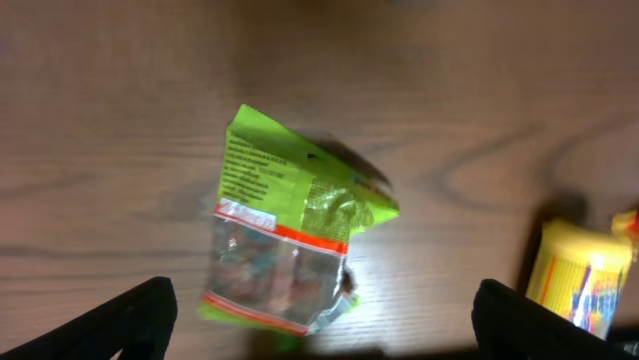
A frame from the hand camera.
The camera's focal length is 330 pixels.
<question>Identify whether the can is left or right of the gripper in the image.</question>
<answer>Right.</answer>
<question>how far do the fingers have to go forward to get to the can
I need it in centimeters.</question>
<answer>About 11.8 cm.</answer>
